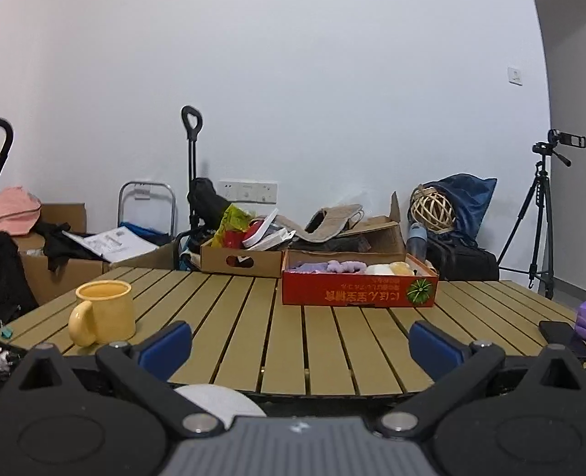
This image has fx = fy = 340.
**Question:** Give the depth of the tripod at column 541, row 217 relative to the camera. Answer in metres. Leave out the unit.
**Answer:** 1.15

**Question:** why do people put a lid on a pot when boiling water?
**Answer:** it keeps the heat in so the water boils faster.

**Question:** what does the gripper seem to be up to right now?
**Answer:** no clear task yet, its jaws are open and empty

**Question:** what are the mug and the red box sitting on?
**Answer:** a slatted wooden-looking table

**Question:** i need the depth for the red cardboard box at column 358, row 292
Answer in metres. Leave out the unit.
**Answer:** 0.68

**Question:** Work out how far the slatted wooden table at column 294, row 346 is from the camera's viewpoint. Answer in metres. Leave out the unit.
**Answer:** 0.51

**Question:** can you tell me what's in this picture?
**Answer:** a gripper with blue-tipped fingers faces a slatted table holding a yellow mug and a red box of items, with boxes, bags and a tripod behind it.

